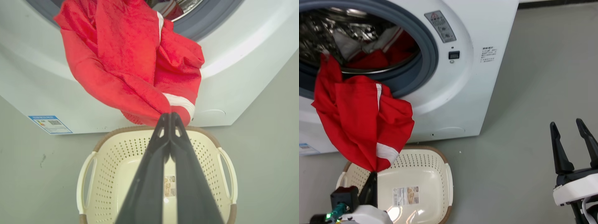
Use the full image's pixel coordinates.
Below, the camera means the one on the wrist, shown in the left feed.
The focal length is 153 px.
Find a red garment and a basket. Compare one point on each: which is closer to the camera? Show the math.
Red garment: at (130, 62), depth ≈ 20.8 cm
Basket: at (111, 146), depth ≈ 39.4 cm
Comparison: 20.8 < 39.4
Closer to the camera: red garment
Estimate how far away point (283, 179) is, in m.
0.488
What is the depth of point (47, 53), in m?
0.272
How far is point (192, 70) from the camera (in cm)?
24.3
